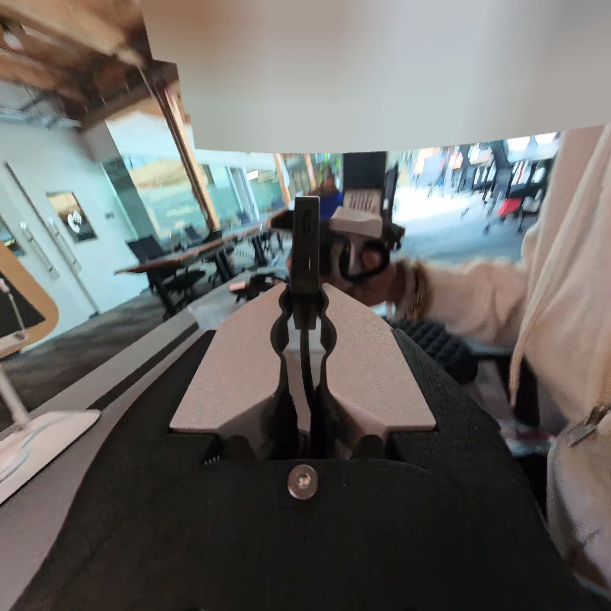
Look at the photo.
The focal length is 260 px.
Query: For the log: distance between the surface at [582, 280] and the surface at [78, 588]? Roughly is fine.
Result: 11in or so.
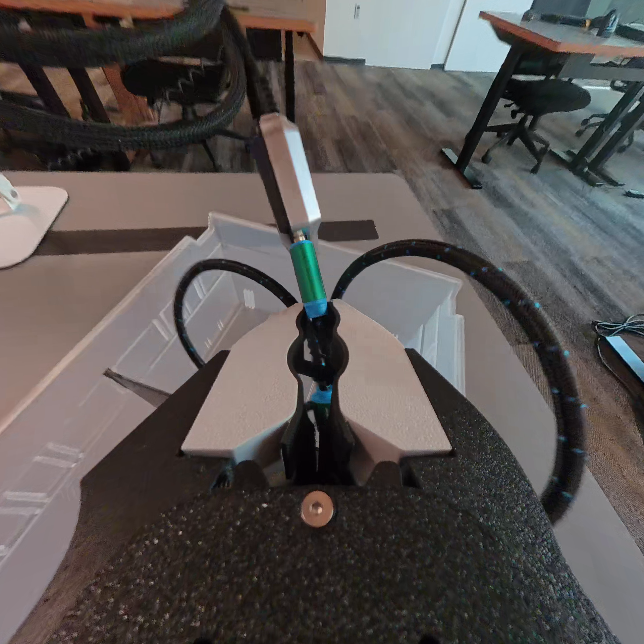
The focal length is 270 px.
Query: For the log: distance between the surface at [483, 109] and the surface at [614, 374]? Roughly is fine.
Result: 68in or so.
